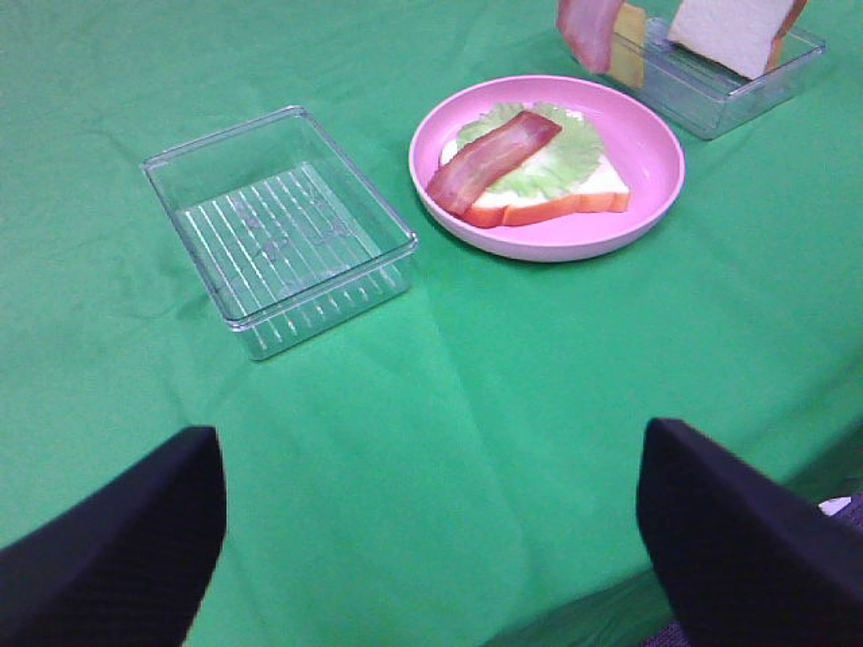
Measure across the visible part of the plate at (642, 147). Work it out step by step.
True size ~ 20.8 cm
Edges: (410, 168), (684, 168)
Size in pixels = 684 - 410 = 274 px
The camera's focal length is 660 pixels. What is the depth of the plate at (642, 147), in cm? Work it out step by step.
Distance = focal length * true size / size in pixels = 660 * 20.8 / 274 = 50.1 cm
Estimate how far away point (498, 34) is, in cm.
69.7
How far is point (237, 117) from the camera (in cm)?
61.6
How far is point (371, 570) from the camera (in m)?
0.35
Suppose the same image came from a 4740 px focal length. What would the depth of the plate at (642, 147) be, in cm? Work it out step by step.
Distance = focal length * true size / size in pixels = 4740 * 20.8 / 274 = 359.8 cm
